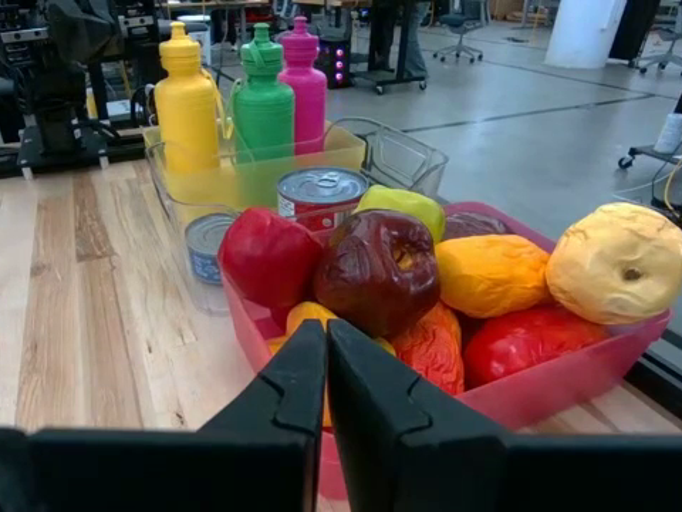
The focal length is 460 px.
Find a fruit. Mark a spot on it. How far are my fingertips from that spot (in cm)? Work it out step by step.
Where the fingertips would meet: at (324, 336), depth ≈ 10.9 cm
Fruit: at (618, 263), depth ≈ 26.8 cm
Forward = object depth - fingertip depth = 26.8 - 10.9 = 15.9 cm
Right of the fingertips ≈ 18.7 cm
Down from the fingertips ≈ -1.5 cm
Distance = √(forward² + right² + down²) = √(15.9² + 18.7² + (-1.5)²) = 24.6 cm
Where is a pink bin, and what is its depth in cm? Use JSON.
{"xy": [517, 400], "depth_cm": 27.3}
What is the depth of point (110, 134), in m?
0.746
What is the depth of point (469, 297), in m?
0.300
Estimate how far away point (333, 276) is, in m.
0.272
